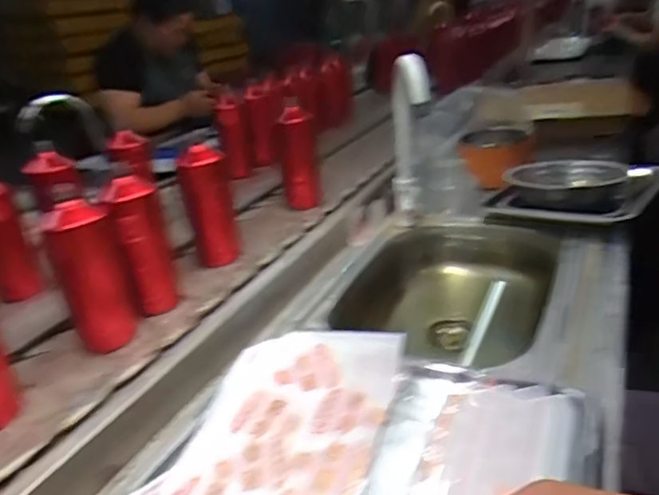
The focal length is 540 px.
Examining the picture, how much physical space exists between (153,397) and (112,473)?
0.096 metres

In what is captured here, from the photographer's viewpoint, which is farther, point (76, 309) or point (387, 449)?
point (76, 309)

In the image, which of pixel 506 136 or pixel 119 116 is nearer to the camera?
pixel 506 136

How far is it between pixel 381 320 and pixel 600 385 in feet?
1.936

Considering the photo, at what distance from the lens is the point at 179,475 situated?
1.687 ft

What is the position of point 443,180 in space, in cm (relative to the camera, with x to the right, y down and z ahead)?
(23.0, -13.5, 107.9)

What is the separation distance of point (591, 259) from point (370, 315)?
451 millimetres

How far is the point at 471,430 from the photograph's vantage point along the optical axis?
20.71 inches

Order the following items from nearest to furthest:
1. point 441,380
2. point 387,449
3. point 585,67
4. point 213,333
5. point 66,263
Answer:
1. point 387,449
2. point 441,380
3. point 66,263
4. point 213,333
5. point 585,67

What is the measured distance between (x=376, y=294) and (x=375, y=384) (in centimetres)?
48.0

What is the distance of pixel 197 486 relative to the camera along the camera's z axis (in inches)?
19.84

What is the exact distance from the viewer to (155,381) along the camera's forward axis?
2.159 feet

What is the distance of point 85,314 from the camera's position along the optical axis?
68.5 centimetres

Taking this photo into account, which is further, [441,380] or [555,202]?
[555,202]

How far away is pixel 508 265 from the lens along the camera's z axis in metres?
0.985

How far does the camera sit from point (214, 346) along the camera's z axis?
748 millimetres

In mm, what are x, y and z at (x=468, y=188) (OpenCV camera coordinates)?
(271, -116, 1045)

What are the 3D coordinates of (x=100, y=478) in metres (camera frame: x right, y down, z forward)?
(-0.242, 0.244, 0.569)

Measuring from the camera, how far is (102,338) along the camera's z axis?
2.281 ft

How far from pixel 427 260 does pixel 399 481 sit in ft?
1.944

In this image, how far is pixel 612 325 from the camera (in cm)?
64.1

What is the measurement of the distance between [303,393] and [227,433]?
0.095m

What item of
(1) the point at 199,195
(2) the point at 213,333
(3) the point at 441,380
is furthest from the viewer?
(1) the point at 199,195
